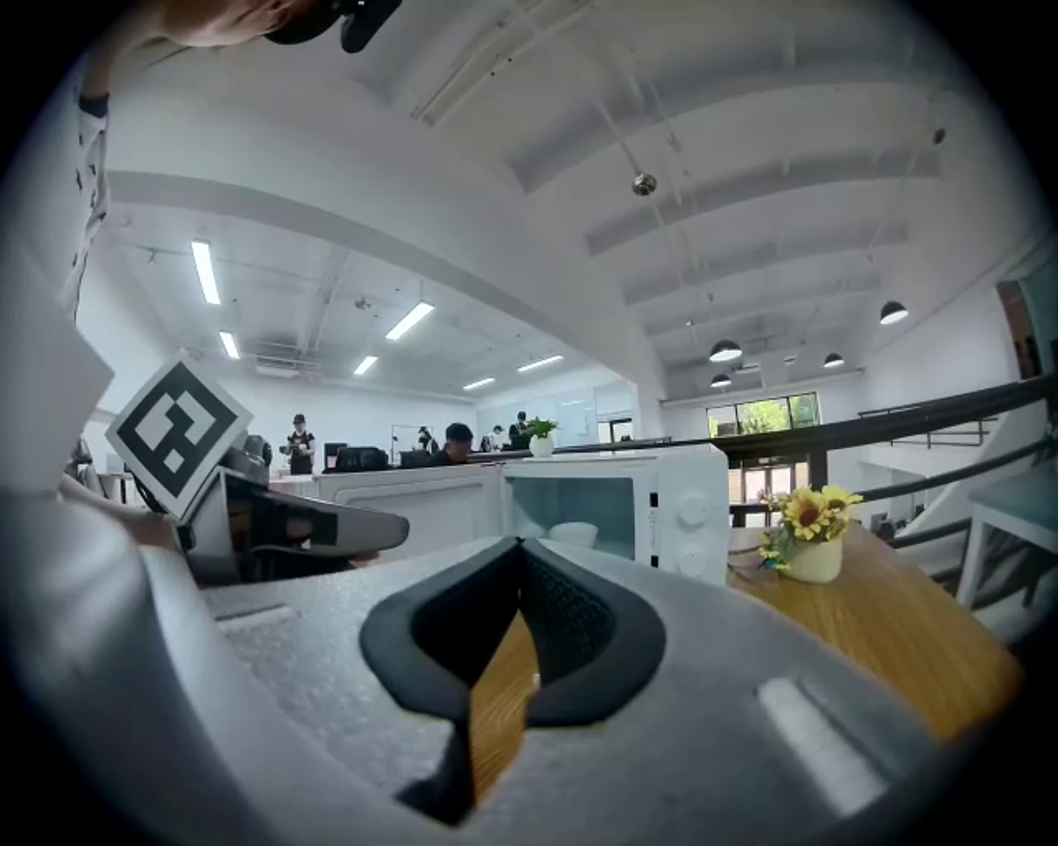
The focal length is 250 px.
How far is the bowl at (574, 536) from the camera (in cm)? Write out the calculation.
Real span ≈ 10.1 cm
Edge pixels: (550, 527), (596, 537)
Apparent span = √((596 - 550)² + (537 - 527)²) = 47 px
Distance = focal length × real span / apparent span = 250 × 10.1 / 47 = 53.7 cm
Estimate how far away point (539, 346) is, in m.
5.210
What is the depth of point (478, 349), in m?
5.265
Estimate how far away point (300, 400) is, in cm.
438.1
